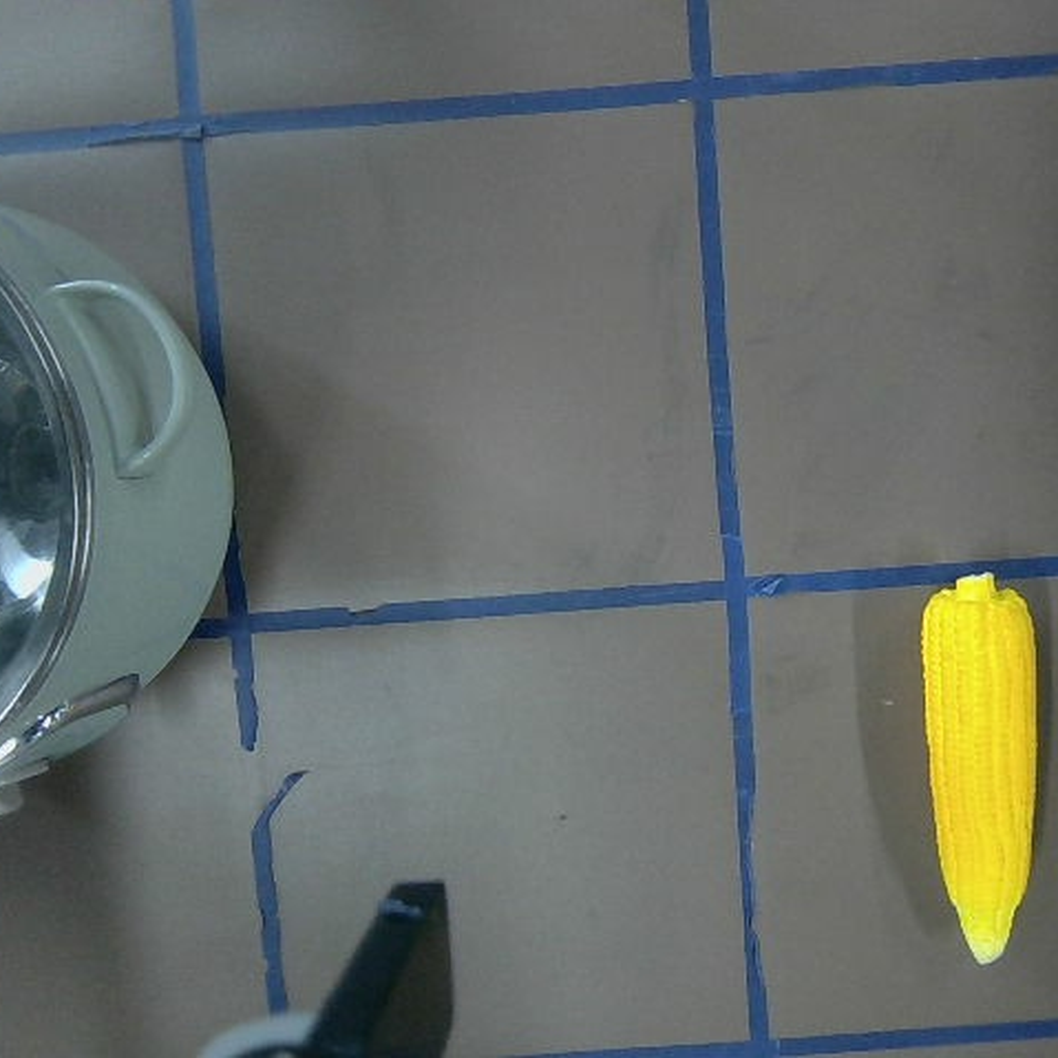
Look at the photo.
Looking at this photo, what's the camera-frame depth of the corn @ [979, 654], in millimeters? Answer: 460 mm or so.
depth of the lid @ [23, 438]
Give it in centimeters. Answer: The lid @ [23, 438] sits about 45.6 cm away.
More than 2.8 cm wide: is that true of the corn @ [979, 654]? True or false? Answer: true
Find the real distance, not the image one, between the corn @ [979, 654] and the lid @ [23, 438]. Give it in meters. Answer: They're about 0.438 m apart.
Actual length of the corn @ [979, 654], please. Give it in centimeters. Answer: Best guess, 18.5 cm.
